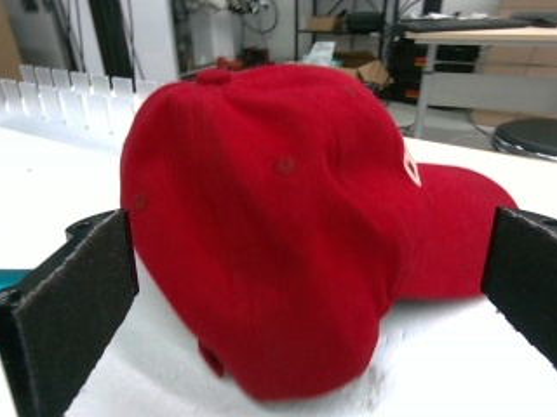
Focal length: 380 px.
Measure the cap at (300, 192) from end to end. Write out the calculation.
True size ≈ 14.0 cm
Edge pixels: (218, 68), (384, 317)
Size in the image = √((384 - 218)² + (317 - 68)²) = 299 px
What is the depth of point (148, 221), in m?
0.16
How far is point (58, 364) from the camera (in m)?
0.06
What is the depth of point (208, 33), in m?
3.08
